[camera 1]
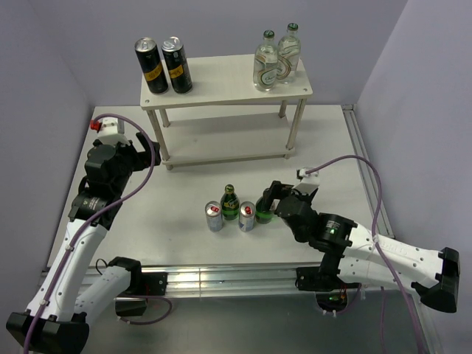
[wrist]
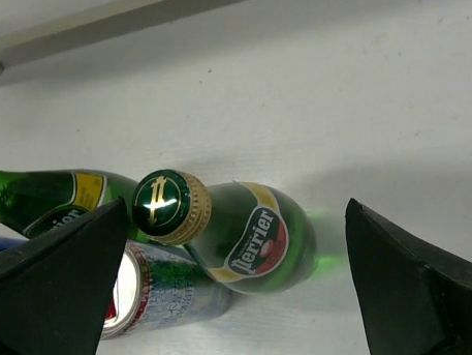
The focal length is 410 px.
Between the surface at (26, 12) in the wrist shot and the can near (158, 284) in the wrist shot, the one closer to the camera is the can near (158, 284) in the wrist shot.
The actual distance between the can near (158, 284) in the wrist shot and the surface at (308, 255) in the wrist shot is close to 92 mm.
